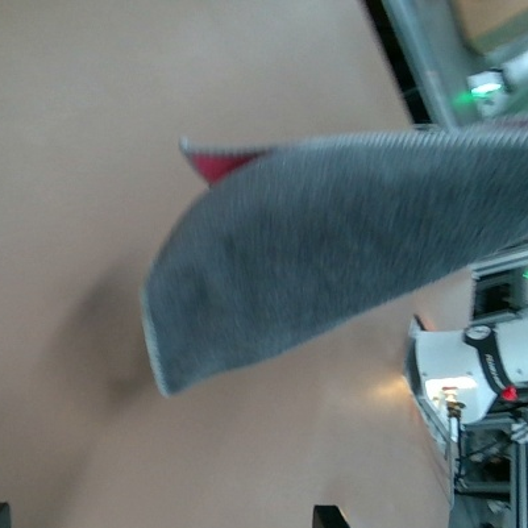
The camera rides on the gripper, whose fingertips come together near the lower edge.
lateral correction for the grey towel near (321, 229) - Right
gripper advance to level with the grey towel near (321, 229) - 9.0 cm
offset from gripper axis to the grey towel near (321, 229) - 7.0 cm to the right; 9.9 cm up
